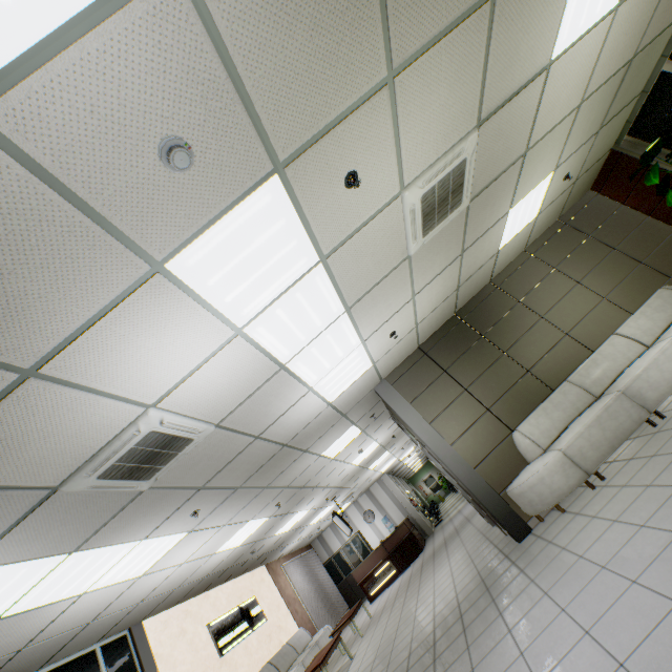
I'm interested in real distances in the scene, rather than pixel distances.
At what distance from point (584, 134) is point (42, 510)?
7991mm

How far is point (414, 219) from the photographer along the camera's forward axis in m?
3.52

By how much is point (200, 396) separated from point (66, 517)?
1666mm

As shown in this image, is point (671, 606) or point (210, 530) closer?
point (671, 606)

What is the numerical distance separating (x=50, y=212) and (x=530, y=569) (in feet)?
18.1

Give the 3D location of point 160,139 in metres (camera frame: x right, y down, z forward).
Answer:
(-0.88, -0.99, 1.68)

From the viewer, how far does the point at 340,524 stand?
459 inches

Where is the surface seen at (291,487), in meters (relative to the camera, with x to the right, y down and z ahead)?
(-1.01, 3.43, 7.60)

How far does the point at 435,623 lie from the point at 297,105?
6761mm

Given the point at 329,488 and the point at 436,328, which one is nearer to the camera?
the point at 436,328

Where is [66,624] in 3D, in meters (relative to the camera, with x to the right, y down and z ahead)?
(-3.79, 4.06, 4.73)

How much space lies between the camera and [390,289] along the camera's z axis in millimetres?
4305

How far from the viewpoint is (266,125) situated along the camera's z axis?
77.6 inches

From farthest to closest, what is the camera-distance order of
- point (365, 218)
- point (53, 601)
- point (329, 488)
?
point (329, 488) → point (53, 601) → point (365, 218)

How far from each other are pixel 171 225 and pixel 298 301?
4.75 ft

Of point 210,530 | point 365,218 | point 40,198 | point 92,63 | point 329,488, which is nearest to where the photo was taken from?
point 92,63

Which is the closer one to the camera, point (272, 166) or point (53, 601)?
point (272, 166)

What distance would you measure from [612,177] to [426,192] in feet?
19.1

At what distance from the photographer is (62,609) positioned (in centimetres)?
436

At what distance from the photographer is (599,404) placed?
16.0 ft

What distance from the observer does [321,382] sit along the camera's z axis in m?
4.86

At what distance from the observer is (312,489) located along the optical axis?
903 centimetres

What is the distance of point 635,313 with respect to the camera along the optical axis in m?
5.83
